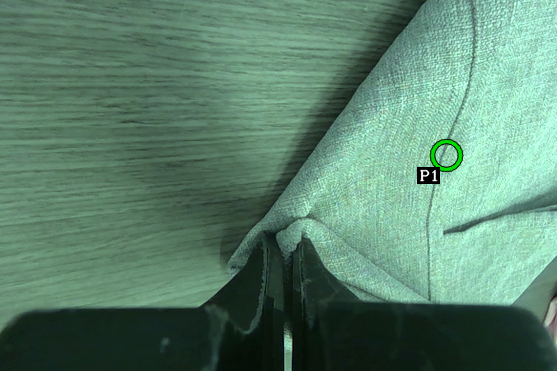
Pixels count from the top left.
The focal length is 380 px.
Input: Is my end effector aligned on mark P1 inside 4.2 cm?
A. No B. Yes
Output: A. No
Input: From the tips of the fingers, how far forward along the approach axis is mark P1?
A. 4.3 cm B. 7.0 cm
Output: A. 4.3 cm
